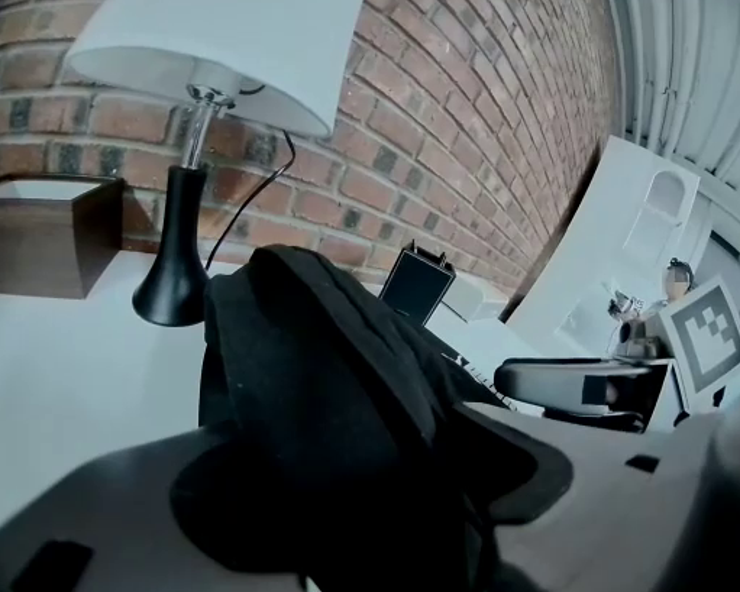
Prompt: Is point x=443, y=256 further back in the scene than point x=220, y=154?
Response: yes

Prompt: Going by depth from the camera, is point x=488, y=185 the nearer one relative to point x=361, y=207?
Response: no

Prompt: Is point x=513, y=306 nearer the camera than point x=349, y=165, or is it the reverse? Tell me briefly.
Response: Point x=349, y=165 is closest.

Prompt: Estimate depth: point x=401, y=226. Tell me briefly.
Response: The camera is 443 millimetres from point x=401, y=226.

